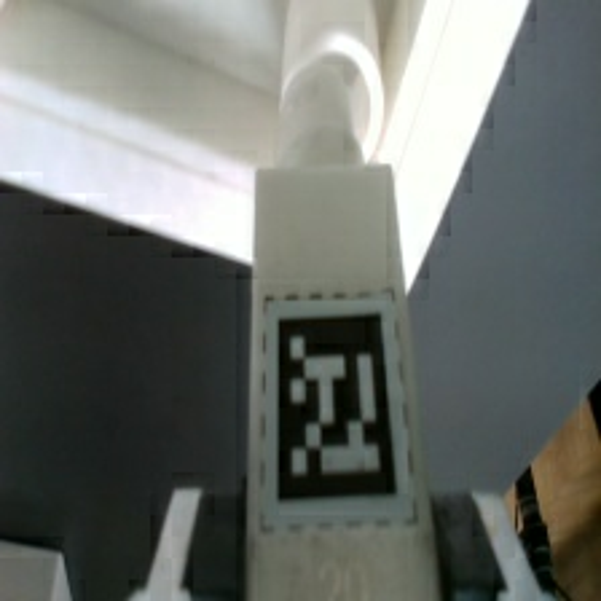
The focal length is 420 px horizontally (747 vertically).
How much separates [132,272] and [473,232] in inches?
6.40

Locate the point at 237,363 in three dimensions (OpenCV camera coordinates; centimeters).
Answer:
(-3.8, 2.2, 24.0)

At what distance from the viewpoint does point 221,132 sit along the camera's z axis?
0.147 meters

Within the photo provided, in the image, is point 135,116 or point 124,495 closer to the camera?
point 135,116

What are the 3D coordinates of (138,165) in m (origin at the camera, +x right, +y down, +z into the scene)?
(-0.056, -0.025, 0.142)

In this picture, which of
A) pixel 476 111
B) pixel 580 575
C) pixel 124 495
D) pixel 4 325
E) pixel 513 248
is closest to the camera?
pixel 476 111

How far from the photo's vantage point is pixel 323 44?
122mm

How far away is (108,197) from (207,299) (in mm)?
74

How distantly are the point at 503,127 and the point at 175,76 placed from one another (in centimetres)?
12.7

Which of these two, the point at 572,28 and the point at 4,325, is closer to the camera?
the point at 572,28

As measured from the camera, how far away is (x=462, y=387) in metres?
0.249

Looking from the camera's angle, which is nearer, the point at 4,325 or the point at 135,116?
the point at 135,116

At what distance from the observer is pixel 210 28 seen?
0.150m

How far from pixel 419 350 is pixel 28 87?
0.621 ft

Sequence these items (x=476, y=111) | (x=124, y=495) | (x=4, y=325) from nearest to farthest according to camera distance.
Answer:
(x=476, y=111) → (x=4, y=325) → (x=124, y=495)

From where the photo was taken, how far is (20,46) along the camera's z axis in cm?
13.4

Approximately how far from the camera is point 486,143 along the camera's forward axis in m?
0.175

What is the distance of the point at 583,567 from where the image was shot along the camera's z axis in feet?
6.491

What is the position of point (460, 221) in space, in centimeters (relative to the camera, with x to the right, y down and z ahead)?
(7.1, -1.9, 19.3)

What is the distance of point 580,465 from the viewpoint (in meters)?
1.575

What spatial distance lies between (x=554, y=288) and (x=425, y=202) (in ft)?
0.343

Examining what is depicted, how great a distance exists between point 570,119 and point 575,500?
1873 millimetres

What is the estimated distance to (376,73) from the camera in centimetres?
12.8
